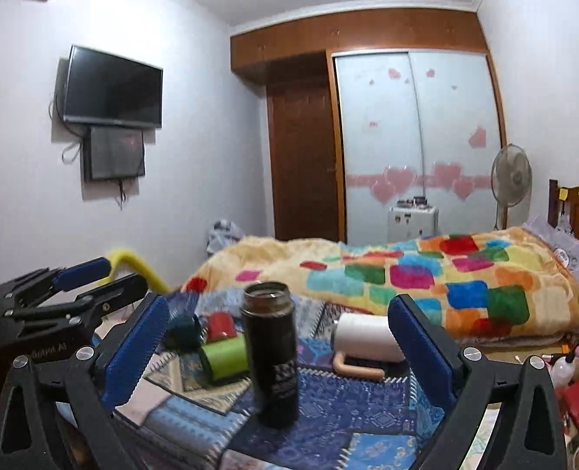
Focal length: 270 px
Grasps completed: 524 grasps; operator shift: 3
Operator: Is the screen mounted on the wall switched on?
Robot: No, the wall-mounted screen is dark.
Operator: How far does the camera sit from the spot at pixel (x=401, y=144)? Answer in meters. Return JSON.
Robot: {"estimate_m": 2.02}
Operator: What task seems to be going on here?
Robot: The gripper seems to be getting ready to pick up one of the objects on the patterned cloth.
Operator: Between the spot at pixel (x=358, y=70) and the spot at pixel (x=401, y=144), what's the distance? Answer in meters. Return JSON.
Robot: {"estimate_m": 0.76}
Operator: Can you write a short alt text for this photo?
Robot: An open robotic gripper faces a group of cylindrical objects on a patterned cloth in a bedroom.
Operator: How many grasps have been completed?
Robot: 524 grasps have been completed.
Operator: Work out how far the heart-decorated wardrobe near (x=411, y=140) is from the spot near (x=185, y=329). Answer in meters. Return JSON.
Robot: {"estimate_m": 2.17}
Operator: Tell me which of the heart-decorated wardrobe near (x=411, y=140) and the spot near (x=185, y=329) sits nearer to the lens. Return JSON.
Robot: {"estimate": "spot near (x=185, y=329)"}
